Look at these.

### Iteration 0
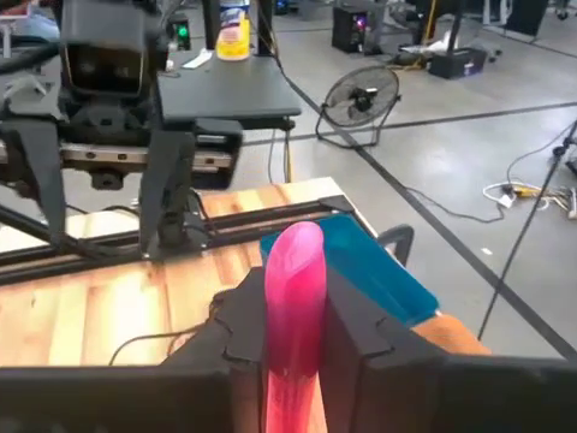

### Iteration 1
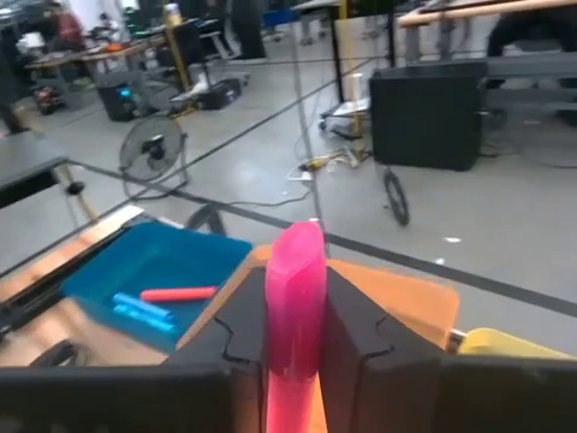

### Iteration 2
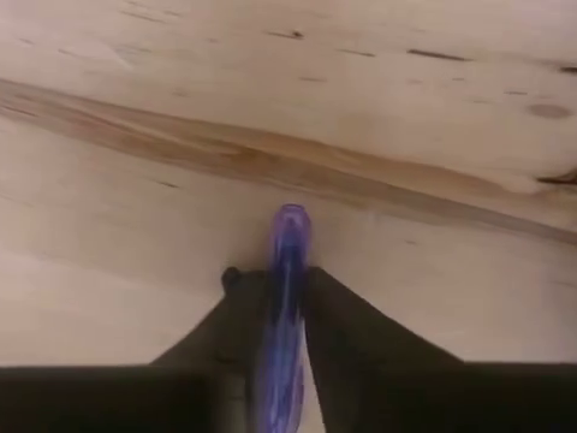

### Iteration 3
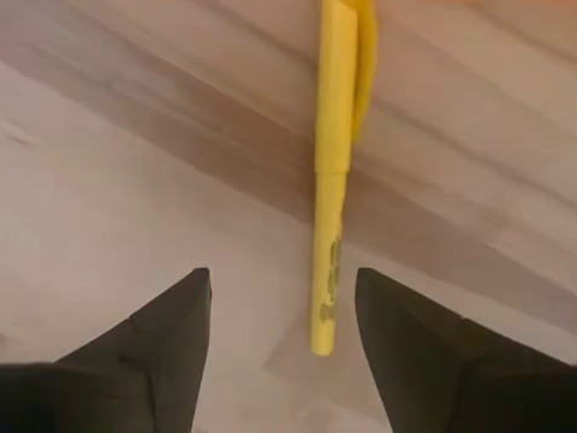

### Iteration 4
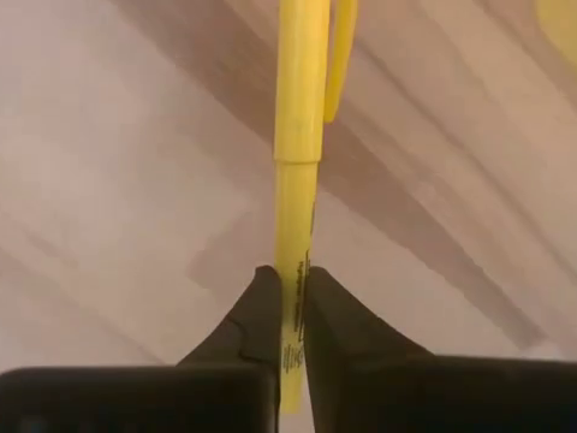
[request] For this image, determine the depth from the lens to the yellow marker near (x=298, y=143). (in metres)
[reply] 0.09 meters.
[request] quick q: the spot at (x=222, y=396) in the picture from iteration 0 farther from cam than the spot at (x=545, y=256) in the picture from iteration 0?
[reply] Nope.
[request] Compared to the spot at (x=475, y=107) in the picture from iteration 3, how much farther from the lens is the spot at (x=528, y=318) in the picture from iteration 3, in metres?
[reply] 0.03 meters.
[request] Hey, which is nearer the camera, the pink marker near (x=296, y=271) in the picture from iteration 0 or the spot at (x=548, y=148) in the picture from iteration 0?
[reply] The pink marker near (x=296, y=271) in the picture from iteration 0.
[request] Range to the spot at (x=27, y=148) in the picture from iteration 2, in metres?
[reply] 0.09 meters.
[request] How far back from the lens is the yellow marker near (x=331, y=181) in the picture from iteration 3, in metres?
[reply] 0.14 meters.
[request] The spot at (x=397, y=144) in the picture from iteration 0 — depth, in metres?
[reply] 3.14 meters.
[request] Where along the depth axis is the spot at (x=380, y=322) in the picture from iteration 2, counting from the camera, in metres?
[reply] 0.07 meters.
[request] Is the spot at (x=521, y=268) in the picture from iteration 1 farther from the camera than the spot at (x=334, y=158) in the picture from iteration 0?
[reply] Nope.
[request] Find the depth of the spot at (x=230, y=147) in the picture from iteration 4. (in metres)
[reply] 0.15 meters.
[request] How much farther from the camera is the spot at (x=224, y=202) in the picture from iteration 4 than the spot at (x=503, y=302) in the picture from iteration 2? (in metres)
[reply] 0.05 meters.
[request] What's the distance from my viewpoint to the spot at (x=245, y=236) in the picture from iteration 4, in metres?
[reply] 0.17 meters.
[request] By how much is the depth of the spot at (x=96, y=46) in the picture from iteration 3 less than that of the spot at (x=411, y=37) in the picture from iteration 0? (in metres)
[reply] 5.14 meters.
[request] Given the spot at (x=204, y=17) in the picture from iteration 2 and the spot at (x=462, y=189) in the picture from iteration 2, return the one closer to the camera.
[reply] The spot at (x=204, y=17) in the picture from iteration 2.
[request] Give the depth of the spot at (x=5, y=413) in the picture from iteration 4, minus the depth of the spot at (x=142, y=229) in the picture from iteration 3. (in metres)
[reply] -0.12 meters.
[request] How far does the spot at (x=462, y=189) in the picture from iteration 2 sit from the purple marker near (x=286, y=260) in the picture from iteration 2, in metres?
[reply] 0.05 meters.
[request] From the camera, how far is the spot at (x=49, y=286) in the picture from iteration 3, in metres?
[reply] 0.16 meters.
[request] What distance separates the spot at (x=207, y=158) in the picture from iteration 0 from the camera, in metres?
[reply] 0.28 meters.
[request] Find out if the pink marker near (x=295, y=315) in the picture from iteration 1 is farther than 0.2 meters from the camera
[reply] Nope.
